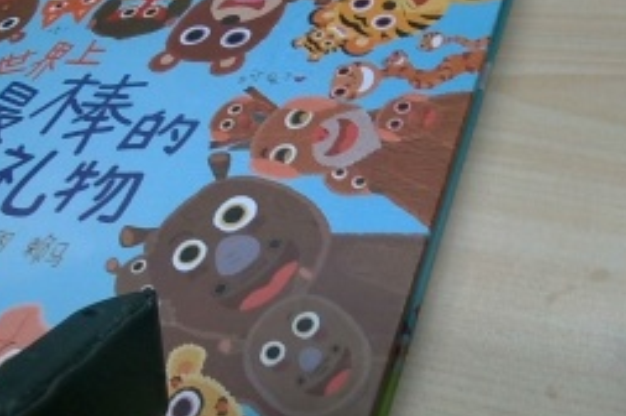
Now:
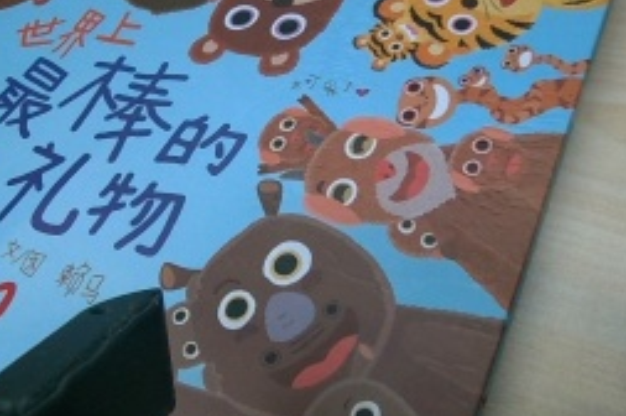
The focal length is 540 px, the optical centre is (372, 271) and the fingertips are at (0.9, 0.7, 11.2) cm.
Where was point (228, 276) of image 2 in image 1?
[182, 230]
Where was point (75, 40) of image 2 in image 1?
[46, 66]
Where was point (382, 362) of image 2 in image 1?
[320, 280]
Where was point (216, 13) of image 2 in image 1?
[172, 34]
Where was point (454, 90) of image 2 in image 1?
[377, 69]
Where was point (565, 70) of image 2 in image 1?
[470, 45]
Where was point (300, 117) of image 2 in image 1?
[246, 103]
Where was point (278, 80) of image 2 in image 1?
[226, 77]
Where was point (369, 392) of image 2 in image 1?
[309, 304]
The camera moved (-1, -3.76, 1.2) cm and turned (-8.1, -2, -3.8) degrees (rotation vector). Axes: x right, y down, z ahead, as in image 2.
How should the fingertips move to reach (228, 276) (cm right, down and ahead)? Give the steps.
In image 1: (182, 230)
Lens distortion: small
Without the rotation = (182, 230) rotated by (8.1, 2, 3.8) degrees = (205, 141)
Parallax in y = 141 - 276 = -135 px
Pixels from centre = 141 - 271 = -130 px
Depth = (focal length × move down - pixels from centre × move ahead) / parallax = (540 × (-3.76) - (-130) × 1.2) / (-135) = (-2030.4 - (-156)) / (-135) = -1874.4 / (-135) = 13.9 cm
Right of the camera = (x - centre x) × depth / focal length = (228 - 372) × 13.9 / 540 = -3.7 cm
Down from the camera = (y - centre y) × depth / focal length = (276 - 271) × 13.9 / 540 = 0.1 cm
From the fingertips = (right, down, depth) - fingertips = (-3.7, 0.1, 13.9) - (0.9, 0.7, 11.2) = (-4.6, -0.6, 2.7) cm
Between the fingers? no
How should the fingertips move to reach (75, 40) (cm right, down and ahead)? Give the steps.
In image 1: (46, 66)
Lens distortion: small
Without the rotation = (46, 66) rotated by (8.1, 2, 3.8) degrees = (67, -44)
Parallax in y = -44 - 40 = -84 px
Pixels from centre = -44 - 271 = -315 px
Depth = (focal length × move down - pixels from centre × move ahead) / parallax = (540 × (-3.76) - (-315) × 1.2) / (-84) = (-2030.4 - (-378)) / (-84) = -1652.4 / (-84) = 19.7 cm
Right of the camera ≈ -11.0 cm
Down from the camera ≈ -8.5 cm
From the fingertips = (right, down, depth) - fingertips = (-11.0, -8.5, 19.7) - (0.9, 0.7, 11.2) = (-11.9, -9.2, 8.5) cm
Between the fingers? no
